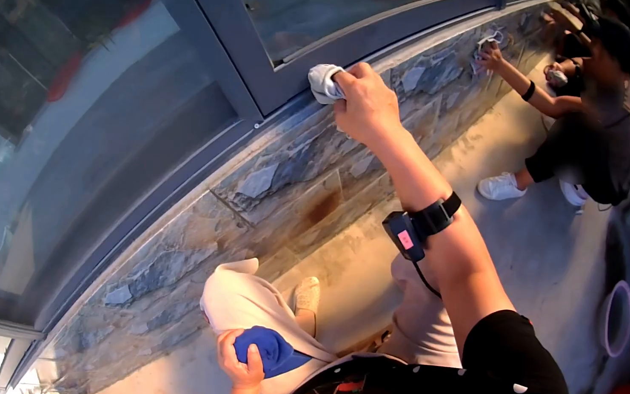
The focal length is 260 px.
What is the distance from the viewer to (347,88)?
0.327 metres

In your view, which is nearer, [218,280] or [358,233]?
[218,280]

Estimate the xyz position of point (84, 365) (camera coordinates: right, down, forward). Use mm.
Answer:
(-798, 577, 495)

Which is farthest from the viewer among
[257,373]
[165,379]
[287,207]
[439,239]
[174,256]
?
[165,379]

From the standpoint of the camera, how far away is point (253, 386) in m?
0.378

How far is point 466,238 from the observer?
29.5 centimetres

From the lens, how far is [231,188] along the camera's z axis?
42.6 centimetres

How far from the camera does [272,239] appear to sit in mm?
655

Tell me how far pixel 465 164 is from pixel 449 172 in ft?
0.307

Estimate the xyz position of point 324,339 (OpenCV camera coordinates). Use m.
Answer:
(0.044, 0.491, 0.818)

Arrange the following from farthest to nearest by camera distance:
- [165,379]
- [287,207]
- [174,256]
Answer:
[165,379]
[287,207]
[174,256]

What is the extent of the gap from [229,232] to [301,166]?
198 mm

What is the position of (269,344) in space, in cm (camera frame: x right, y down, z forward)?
(-7.6, 26.0, 40.4)

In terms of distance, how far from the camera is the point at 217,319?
17.07 inches

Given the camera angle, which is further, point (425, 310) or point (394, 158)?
point (425, 310)

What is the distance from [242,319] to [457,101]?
0.889 meters

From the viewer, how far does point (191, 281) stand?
0.559m

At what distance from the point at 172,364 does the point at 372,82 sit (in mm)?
1188

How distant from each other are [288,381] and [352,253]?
54.4cm

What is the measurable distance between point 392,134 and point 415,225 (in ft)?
0.395

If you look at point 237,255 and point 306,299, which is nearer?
point 237,255

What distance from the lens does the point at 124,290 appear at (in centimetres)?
41.8

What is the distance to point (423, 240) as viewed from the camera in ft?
1.060
